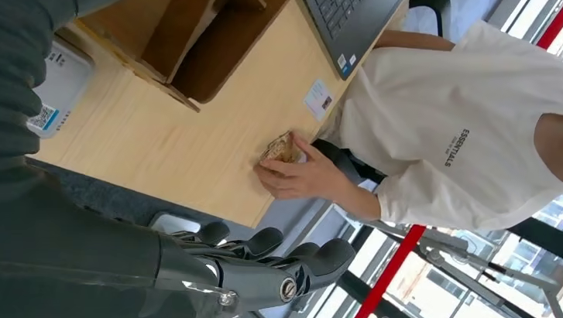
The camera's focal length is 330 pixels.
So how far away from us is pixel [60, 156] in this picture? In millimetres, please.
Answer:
324
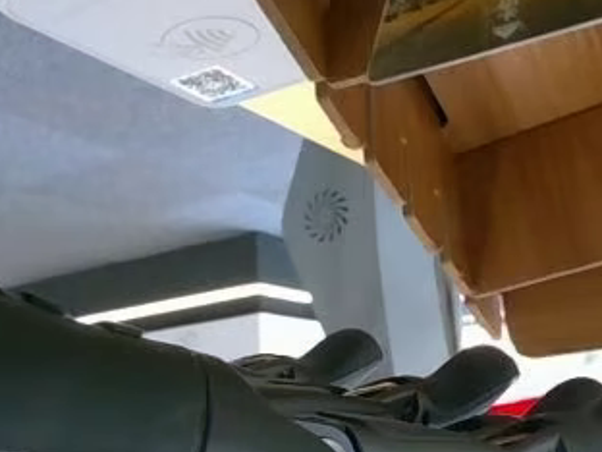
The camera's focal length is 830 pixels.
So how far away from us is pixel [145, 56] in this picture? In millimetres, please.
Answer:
297
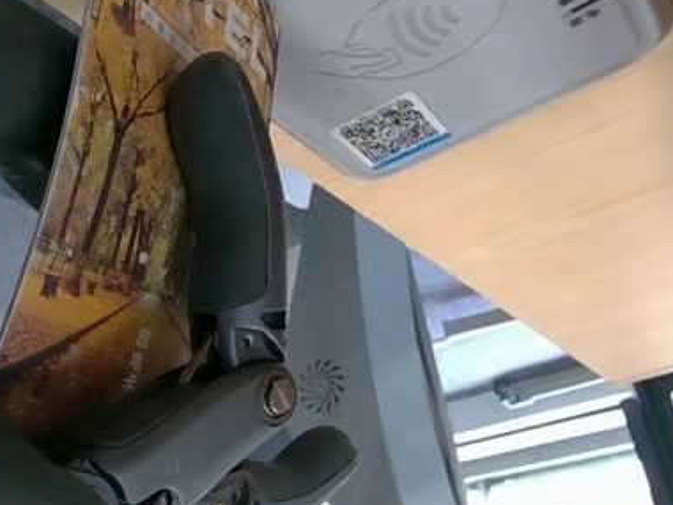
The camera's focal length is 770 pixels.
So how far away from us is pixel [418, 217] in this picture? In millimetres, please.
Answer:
294
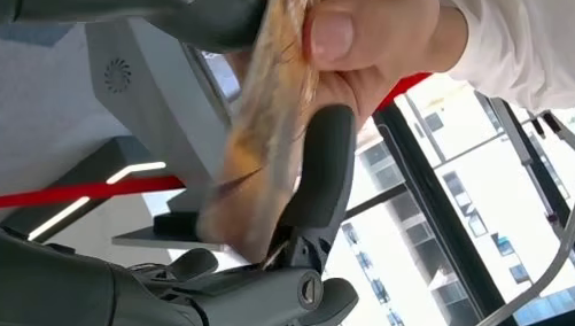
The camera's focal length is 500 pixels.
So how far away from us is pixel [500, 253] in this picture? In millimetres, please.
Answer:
3102
